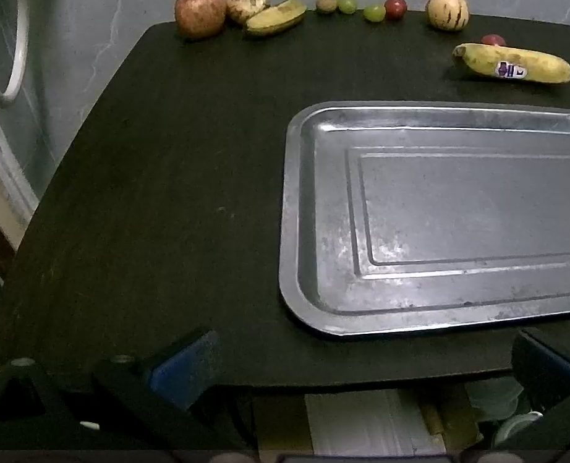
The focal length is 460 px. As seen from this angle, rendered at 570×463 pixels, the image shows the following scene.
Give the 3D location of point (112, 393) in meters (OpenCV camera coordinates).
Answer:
(-0.037, 0.033, 0.086)

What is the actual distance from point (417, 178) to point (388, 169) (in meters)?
0.02

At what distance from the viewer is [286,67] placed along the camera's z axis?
1.448ft

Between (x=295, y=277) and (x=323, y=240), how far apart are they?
0.04 metres

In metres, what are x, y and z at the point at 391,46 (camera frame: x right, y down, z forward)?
(0.111, -0.201, 0.459)

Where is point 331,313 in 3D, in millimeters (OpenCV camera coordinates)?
(24, 43, 237)

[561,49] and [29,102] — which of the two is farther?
[29,102]

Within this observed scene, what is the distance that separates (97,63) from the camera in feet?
2.00

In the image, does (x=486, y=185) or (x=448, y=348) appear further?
(x=486, y=185)

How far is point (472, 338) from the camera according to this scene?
23.0 cm

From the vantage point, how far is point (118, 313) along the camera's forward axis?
0.27 m

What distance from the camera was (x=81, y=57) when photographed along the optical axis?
1.983 feet

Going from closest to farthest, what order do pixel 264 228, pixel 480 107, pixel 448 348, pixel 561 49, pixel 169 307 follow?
pixel 448 348 → pixel 169 307 → pixel 264 228 → pixel 480 107 → pixel 561 49

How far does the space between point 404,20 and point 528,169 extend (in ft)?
0.94

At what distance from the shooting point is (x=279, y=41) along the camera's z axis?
1.589ft

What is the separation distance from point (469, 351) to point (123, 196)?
26.3 centimetres

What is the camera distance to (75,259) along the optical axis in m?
0.30

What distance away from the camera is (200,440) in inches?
2.80

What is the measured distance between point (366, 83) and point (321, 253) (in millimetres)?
207

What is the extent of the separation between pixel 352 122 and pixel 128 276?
209 millimetres

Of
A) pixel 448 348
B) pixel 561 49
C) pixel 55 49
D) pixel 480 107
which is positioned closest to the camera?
pixel 448 348

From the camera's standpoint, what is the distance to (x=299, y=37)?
0.48 meters

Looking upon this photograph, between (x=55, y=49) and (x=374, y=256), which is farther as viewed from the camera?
(x=55, y=49)
